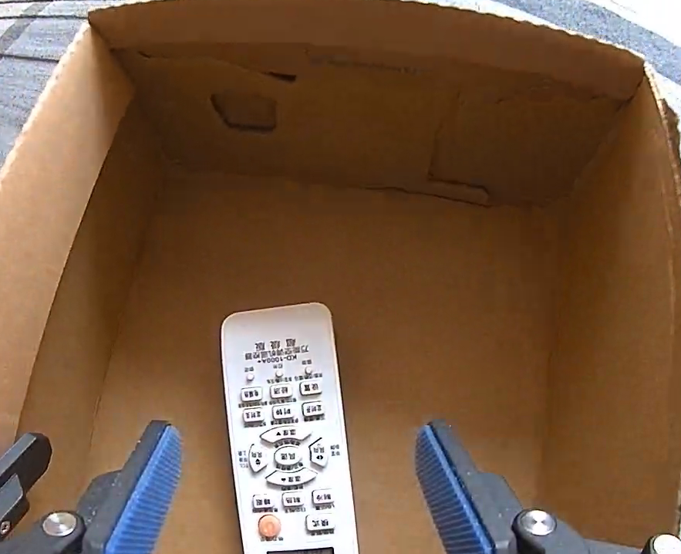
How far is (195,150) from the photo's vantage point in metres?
0.228

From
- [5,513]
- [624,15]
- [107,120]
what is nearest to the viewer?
[5,513]

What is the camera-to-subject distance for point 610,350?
0.495 feet

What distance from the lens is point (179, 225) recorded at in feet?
0.762

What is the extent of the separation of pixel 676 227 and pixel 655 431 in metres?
0.059

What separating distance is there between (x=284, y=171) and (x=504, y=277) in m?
0.121

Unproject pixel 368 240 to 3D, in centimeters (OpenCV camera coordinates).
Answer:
(1.3, -1.8, 22.9)

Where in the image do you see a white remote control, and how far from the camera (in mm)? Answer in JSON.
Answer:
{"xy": [289, 460], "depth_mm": 175}

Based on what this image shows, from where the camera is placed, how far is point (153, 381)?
0.207 meters

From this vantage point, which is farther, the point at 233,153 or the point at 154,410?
the point at 233,153

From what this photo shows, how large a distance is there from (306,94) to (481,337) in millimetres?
132

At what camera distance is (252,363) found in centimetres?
18.7

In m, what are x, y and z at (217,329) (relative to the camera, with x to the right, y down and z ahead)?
(-0.057, 0.024, 0.215)

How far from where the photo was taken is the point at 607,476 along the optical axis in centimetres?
13.1

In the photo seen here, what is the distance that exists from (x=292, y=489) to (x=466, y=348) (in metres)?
0.099

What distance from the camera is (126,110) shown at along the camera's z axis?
184 millimetres

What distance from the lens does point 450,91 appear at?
0.170 m

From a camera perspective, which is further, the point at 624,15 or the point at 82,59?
the point at 624,15

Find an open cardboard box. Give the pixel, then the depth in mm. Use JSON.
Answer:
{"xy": [619, 312], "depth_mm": 148}
